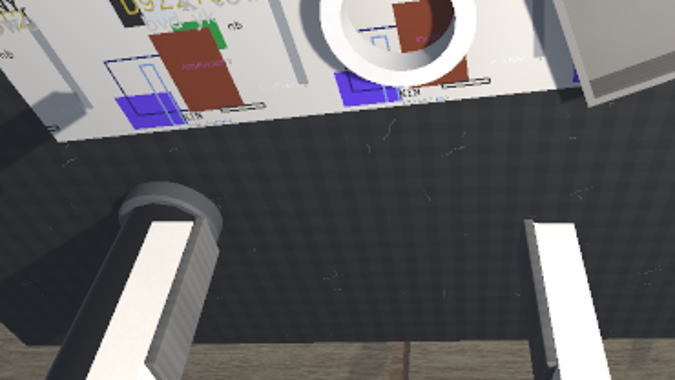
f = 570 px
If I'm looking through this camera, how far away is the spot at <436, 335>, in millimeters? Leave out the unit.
691
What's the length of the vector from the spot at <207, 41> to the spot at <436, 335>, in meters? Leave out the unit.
0.439
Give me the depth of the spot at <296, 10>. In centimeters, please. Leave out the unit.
40.9
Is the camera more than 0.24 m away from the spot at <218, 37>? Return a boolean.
true
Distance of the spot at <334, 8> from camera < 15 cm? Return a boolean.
false
